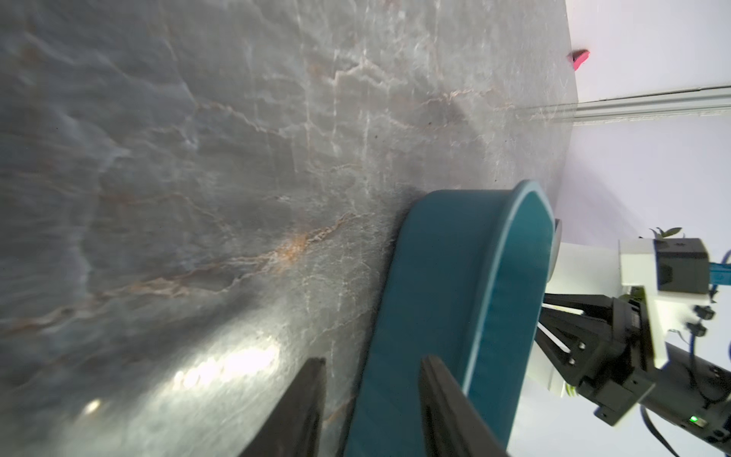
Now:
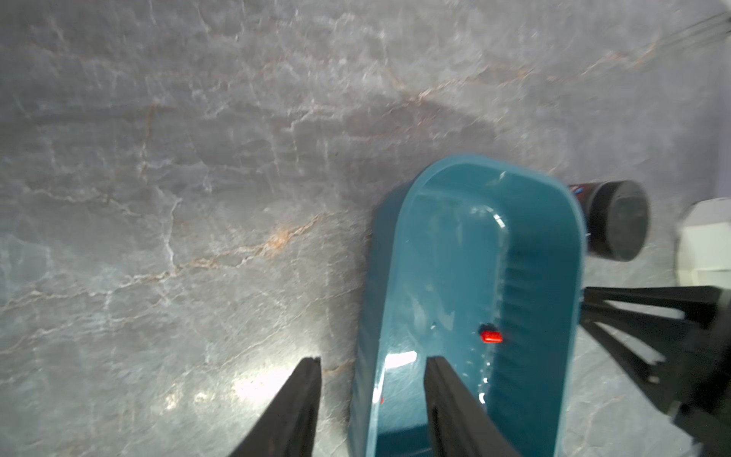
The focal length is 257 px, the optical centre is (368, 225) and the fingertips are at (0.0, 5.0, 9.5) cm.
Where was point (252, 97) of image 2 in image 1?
[292, 5]
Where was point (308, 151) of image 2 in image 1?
[348, 122]
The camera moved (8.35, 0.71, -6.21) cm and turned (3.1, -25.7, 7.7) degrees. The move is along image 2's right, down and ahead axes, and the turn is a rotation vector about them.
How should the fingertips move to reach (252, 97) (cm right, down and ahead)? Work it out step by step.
Same point in image 1: (292, 5)
Lens distortion: small
Corrected for the turn = (292, 5) rotated by (-3.1, 25.7, -7.7) degrees = (385, 42)
Disparity in x = 385 − 252 = 133 px
Pixels from centre = 385 − 368 = 17 px
Depth = (focal length × move right − pixels from centre × move ahead) ÷ disparity = (257 × 8.35 − 17 × (-6.21)) ÷ 133 = (2145.95 − (-105.57)) ÷ 133 = 2251.52 ÷ 133 = 16.9 cm
Right of the camera ≈ -7.7 cm
Down from the camera ≈ -7.9 cm
From the fingertips = (right, down, depth) − fingertips = (-7.7, -7.9, 16.9) − (0.0, 5.0, 9.5) = (-7.7, -12.9, 7.4) cm
If I closed now, would that point be between the fingertips? no
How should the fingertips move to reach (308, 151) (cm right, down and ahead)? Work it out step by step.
Same point in image 1: (348, 122)
Lens distortion: small
Corrected for the turn = (348, 122) rotated by (-3.1, 25.7, -7.7) degrees = (453, 128)
Disparity in x = 453 − 308 = 145 px
Pixels from centre = 453 − 368 = 85 px
Depth = (focal length × move right − pixels from centre × move ahead) ÷ disparity = (257 × 8.35 − 85 × (-6.21)) ÷ 145 = (2145.95 − (-527.85)) ÷ 145 = 2673.8 ÷ 145 = 18.4 cm
Right of the camera ≈ -4.3 cm
Down from the camera ≈ -5.0 cm
From the fingertips = (right, down, depth) − fingertips = (-4.3, -5.0, 18.4) − (0.0, 5.0, 9.5) = (-4.3, -10.0, 8.9) cm
If I closed now, would that point be between the fingertips? no
